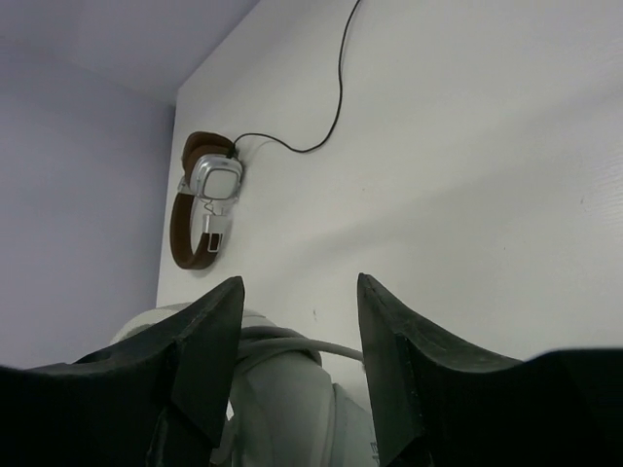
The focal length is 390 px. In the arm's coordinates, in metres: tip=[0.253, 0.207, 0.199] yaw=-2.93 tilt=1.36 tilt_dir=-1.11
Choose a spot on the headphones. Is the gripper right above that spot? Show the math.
Headphones: at (212, 169)
Where the gripper would land: (502, 325)
Gap right in the image ≈ -0.304 m
Gap up in the image ≈ 0.231 m
Image right, in the arm's axes = (cos(yaw), sin(yaw)) = (cos(-2.93), sin(-2.93)) = (-0.978, -0.210)
Image up, in the arm's axes = (-sin(yaw), cos(yaw)) = (0.210, -0.978)
Move = gap right × image right + gap up × image up = -0.304 × (-0.978, -0.210) + 0.231 × (0.210, -0.978) = (0.346, -0.162) m
Goal = tip + move = (0.253, 0.207) + (0.346, -0.162) = (0.599, 0.045) m
Length of the move = √(0.346² + (-0.162)²) = 0.382 m
Lined up (within 0.02 m)? 0.382 ≥ 0.02, so no
